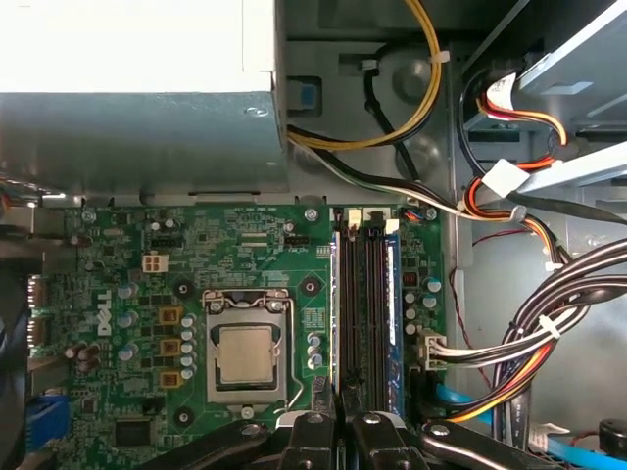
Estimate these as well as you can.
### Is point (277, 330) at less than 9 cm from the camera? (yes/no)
No.

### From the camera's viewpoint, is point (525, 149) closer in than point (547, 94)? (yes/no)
No.

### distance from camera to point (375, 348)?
22.8 cm.

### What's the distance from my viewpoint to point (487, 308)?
25.4 cm.

